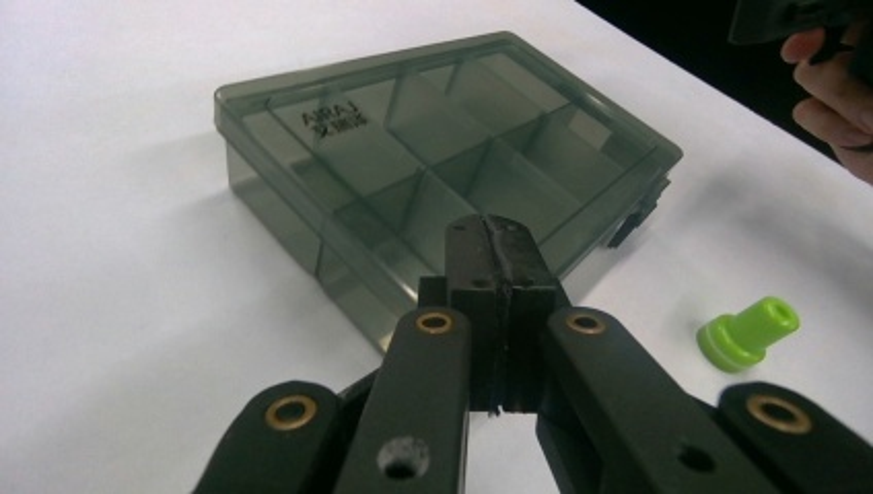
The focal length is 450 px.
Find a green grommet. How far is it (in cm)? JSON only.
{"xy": [736, 338], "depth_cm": 20.9}
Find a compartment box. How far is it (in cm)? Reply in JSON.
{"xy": [392, 143], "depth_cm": 18.0}
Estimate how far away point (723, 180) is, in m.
0.35
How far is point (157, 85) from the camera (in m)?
0.22
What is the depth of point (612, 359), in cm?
6.2
